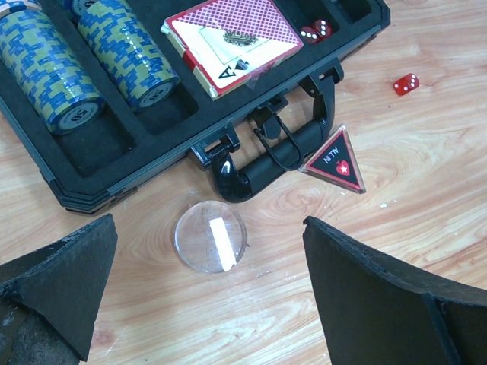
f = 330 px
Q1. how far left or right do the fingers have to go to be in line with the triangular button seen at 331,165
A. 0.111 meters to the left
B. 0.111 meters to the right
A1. B

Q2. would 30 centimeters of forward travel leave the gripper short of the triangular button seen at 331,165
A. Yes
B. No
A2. B

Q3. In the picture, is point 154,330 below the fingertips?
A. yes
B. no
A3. A

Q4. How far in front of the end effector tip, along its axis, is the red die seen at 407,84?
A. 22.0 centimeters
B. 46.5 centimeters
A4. A

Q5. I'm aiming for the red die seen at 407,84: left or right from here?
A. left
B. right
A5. B

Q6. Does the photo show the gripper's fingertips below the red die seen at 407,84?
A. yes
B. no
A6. A

